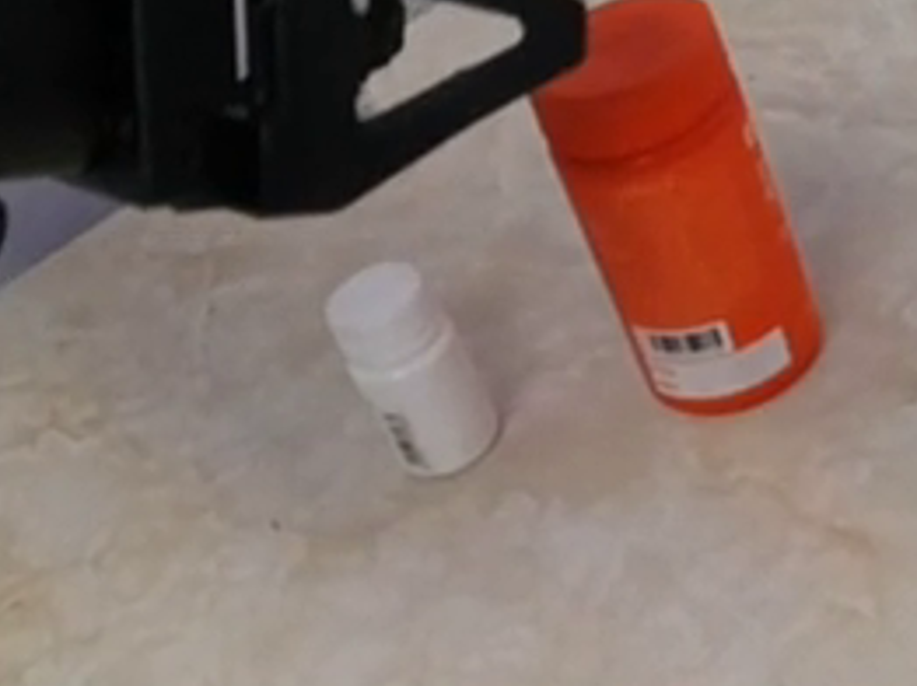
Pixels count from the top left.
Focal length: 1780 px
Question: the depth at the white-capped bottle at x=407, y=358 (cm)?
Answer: 49.2 cm.

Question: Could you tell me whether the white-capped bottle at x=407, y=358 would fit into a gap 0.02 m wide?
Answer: Nope.

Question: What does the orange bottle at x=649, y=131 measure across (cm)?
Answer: 4.9 cm.

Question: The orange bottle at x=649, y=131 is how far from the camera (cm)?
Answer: 43.1 cm.

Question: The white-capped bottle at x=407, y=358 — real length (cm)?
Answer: 6.4 cm.

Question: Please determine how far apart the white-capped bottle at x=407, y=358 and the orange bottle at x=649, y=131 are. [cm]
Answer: 10.1 cm.

